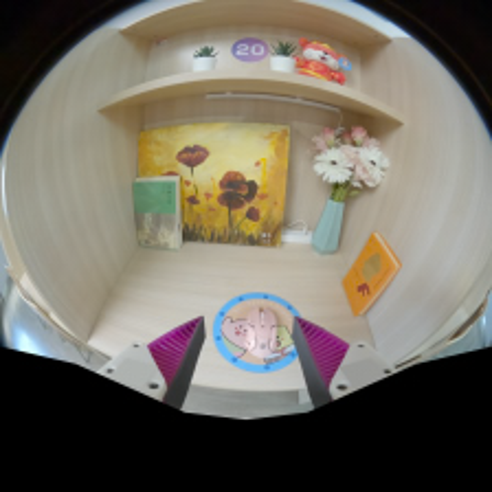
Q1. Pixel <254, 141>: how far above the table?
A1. about 0.340 m

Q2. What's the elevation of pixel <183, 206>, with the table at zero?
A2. about 0.129 m

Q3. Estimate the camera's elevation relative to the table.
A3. about 0.410 m

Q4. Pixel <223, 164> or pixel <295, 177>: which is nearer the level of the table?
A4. pixel <295, 177>

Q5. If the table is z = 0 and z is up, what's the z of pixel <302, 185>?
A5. about 0.197 m

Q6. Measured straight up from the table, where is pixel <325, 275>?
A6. about 0.000 m

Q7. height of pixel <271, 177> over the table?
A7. about 0.235 m

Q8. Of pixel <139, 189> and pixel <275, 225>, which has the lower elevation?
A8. pixel <275, 225>

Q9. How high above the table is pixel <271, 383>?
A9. about 0.000 m

